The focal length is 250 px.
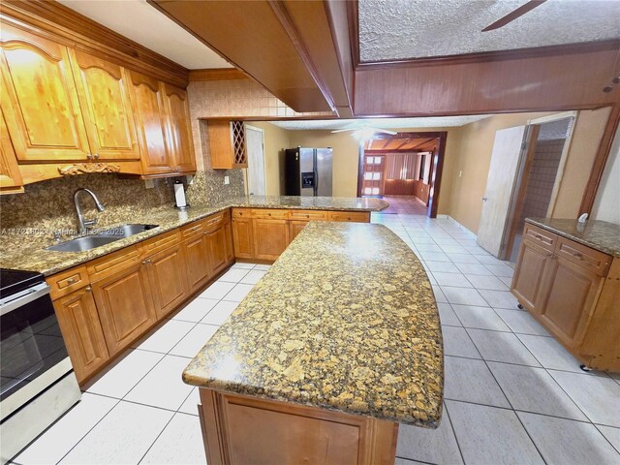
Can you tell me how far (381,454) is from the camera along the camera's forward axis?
73 cm

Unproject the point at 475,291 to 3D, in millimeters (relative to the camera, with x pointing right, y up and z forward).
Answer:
(1859, -660, 2859)

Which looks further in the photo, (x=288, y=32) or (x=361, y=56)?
(x=361, y=56)

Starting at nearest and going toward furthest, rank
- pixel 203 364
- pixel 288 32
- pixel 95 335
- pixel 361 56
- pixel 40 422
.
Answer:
1. pixel 288 32
2. pixel 203 364
3. pixel 40 422
4. pixel 95 335
5. pixel 361 56

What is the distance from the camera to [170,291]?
92.8 inches

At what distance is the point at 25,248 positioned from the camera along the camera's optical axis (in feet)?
5.77

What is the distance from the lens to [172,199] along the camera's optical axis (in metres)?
3.17

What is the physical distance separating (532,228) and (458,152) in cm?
432

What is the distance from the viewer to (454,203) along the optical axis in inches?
232

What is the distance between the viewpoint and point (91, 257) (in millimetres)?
1596

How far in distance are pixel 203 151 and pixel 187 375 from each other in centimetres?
294

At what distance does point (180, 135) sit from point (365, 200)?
2489 mm

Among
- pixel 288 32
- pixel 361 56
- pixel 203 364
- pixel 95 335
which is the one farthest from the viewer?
pixel 361 56

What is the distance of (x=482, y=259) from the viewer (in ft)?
12.4

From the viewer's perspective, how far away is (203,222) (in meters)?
2.80

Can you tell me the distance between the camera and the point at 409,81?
2168mm

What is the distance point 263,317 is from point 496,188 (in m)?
4.30

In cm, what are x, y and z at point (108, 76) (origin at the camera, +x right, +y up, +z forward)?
(-158, 123, 199)

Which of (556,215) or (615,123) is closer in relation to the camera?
(615,123)

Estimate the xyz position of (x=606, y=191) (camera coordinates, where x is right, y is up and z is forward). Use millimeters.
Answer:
(2541, 352, 2174)

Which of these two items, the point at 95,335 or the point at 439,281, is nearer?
the point at 95,335

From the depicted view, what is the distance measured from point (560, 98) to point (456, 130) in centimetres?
438

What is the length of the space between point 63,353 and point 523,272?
363 centimetres
